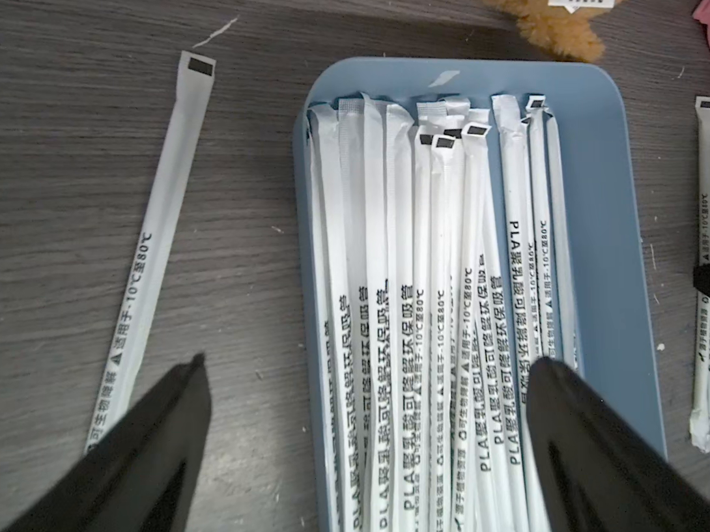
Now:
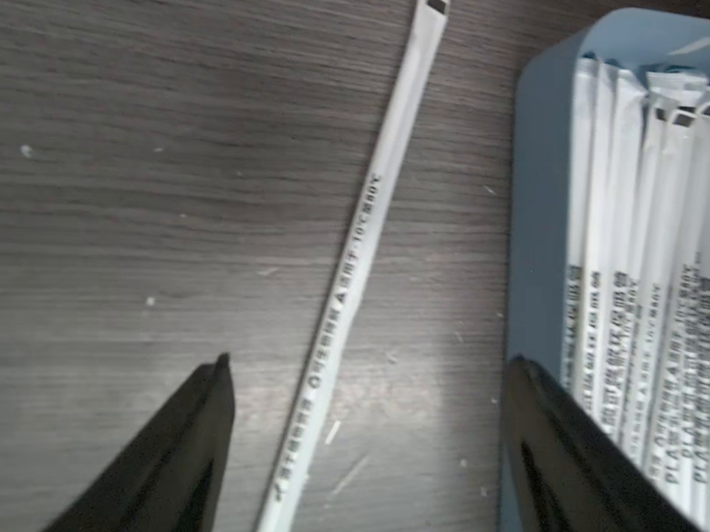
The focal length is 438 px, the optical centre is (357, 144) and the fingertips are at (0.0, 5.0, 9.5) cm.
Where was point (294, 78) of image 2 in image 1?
[52, 153]
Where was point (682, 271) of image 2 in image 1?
[465, 274]
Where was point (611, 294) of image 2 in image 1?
[400, 307]
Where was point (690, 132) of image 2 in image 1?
[456, 151]
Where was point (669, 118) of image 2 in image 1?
[433, 142]
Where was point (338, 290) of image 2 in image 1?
[114, 353]
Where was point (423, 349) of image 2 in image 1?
[221, 393]
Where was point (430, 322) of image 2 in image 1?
[227, 365]
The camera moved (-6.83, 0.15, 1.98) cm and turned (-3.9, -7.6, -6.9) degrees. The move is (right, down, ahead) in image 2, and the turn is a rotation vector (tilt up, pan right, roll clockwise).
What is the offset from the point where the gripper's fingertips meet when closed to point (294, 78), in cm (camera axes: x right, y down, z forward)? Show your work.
Same point in image 1: (52, 153)
Lens distortion: small
Corrected for the turn = (52, 153) rotated by (3.9, 7.6, 6.9) degrees = (133, 93)
Shift in x = 133 − 294 = -161 px
Pixels from centre = 133 − 357 = -224 px
Depth = (focal length × move right − pixels from centre × move ahead) ÷ shift = (438 × (-6.83) − (-224) × 1.98) ÷ (-161) = (-2991.54 − (-443.52)) ÷ (-161) = -2548.02 ÷ (-161) = 15.8 cm
Right of the camera ≈ -2.3 cm
Down from the camera ≈ -2.2 cm
From the fingertips = (right, down, depth) − fingertips = (-2.3, -2.2, 15.8) − (0.0, 5.0, 9.5) = (-2.3, -7.2, 6.3) cm
Is that point where the fingertips would close? no
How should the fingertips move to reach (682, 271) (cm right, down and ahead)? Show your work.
Same point in image 1: (465, 274)
Lens distortion: small
Corrected for the turn = (465, 274) rotated by (3.9, 7.6, 6.9) degrees = (511, 262)
Shift in x = 511 − 682 = -171 px
Pixels from centre = 511 − 357 = 154 px
Depth = (focal length × move right − pixels from centre × move ahead) ÷ shift = (438 × (-6.83) − 154 × 1.98) ÷ (-171) = (-2991.54 − 304.92) ÷ (-171) = -3296.46 ÷ (-171) = 19.3 cm
Right of the camera ≈ 14.3 cm
Down from the camera ≈ 5.2 cm
From the fingertips = (right, down, depth) − fingertips = (14.3, 5.2, 19.3) − (0.0, 5.0, 9.5) = (14.3, 0.2, 9.8) cm
Is that point where the fingertips would close? no
